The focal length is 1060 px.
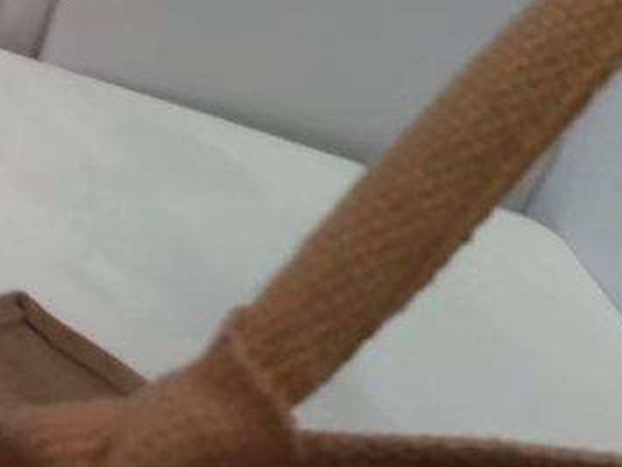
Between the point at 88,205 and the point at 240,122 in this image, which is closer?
the point at 88,205

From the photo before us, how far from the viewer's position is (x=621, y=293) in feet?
2.360

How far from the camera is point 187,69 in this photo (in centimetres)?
73.6

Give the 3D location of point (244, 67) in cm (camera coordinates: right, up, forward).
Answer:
(-4.7, 11.7, 74.5)

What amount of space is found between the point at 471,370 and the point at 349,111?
0.945 feet

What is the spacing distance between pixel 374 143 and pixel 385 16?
9.7 cm

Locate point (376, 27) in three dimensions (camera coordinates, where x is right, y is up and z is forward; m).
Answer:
(0.046, 0.146, 0.749)

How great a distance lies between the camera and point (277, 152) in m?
0.707

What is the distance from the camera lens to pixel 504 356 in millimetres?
568

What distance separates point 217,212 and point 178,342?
142mm

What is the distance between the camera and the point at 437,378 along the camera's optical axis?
1.699ft

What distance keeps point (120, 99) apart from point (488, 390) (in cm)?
30.2

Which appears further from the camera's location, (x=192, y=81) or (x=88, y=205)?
(x=192, y=81)

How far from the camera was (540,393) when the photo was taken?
55.0 centimetres

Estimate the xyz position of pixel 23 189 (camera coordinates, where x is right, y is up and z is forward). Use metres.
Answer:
(-0.138, 0.021, 0.512)

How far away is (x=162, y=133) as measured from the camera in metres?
0.652

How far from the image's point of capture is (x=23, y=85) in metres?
0.632

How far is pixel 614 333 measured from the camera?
0.664 metres

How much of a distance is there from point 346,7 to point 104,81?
176 mm

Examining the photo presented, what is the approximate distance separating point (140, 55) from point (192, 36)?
0.039m
